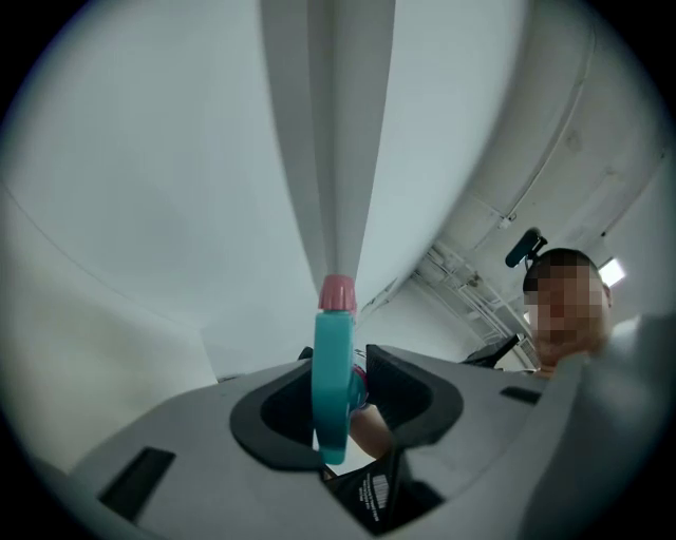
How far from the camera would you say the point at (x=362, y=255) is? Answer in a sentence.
The camera is separated from the point at (x=362, y=255) by 62.8 centimeters.
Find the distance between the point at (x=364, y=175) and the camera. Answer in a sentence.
The camera is separated from the point at (x=364, y=175) by 36.3 centimeters.
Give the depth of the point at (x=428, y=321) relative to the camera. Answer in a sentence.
In camera coordinates, the point at (x=428, y=321) has a depth of 237.1 centimeters.
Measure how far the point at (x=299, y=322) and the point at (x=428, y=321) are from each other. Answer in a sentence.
The estimated distance from the point at (x=428, y=321) to the point at (x=299, y=322) is 217.7 centimeters.
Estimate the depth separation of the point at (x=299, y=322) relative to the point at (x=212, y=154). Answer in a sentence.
Subtracting the depth of the point at (x=212, y=154) from that of the point at (x=299, y=322) gives 96.1 centimeters.
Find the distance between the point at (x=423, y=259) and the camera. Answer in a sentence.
The depth at the point at (x=423, y=259) is 239.5 centimeters.
